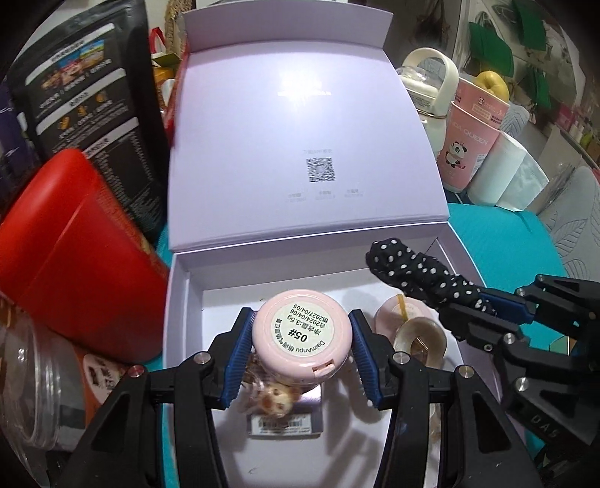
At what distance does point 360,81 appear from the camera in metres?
0.168

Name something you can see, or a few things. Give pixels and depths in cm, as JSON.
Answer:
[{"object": "purple box lid", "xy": [303, 94], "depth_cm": 16.0}]

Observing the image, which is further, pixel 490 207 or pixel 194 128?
pixel 490 207

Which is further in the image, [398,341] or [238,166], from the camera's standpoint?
[238,166]

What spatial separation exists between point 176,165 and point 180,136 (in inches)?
1.05

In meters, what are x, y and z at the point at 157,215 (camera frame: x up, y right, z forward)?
(0.039, -0.144, 0.201)

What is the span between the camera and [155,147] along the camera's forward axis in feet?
0.524

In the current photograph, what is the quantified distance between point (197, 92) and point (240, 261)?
0.507 ft

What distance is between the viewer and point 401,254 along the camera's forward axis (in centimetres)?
12.4

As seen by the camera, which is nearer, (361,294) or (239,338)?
(239,338)

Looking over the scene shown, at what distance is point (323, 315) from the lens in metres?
0.107

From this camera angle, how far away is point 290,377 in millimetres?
91

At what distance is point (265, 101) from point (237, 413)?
238 millimetres

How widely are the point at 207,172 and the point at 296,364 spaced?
0.442ft

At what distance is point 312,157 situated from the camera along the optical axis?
6.10 inches

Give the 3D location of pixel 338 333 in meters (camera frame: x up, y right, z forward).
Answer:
(-0.037, 0.018, 0.102)

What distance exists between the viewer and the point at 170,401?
6.2 centimetres

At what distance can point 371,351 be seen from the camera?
3.23 inches
